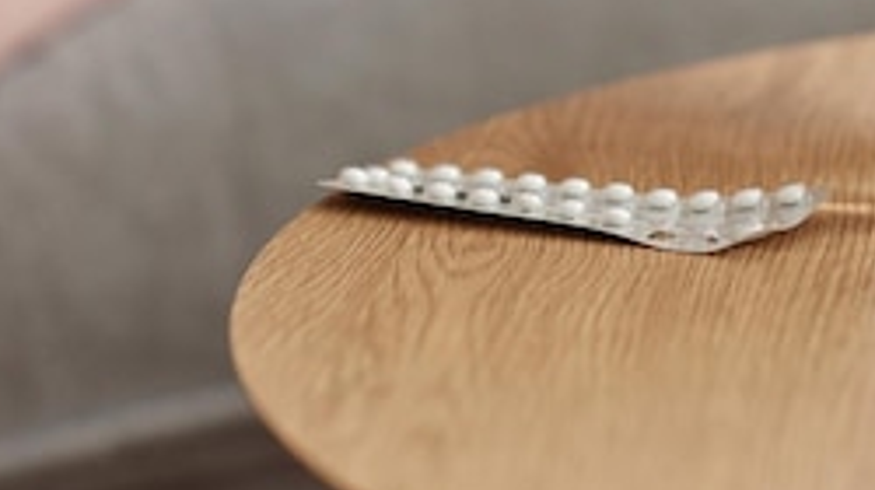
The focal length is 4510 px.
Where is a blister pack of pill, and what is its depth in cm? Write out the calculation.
Location: (589, 204)
Opposite edges: (323, 180), (803, 222)
Apparent size = sqrt((803 - 323)^2 + (222 - 180)^2) = 482 px
Real size: about 10.3 cm
Distance from the camera = focal length * real size / apparent size = 4510 * 10.3 / 482 = 96.4 cm
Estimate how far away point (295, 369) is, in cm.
89.2
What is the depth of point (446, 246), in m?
0.961
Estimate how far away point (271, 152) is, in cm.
140.8
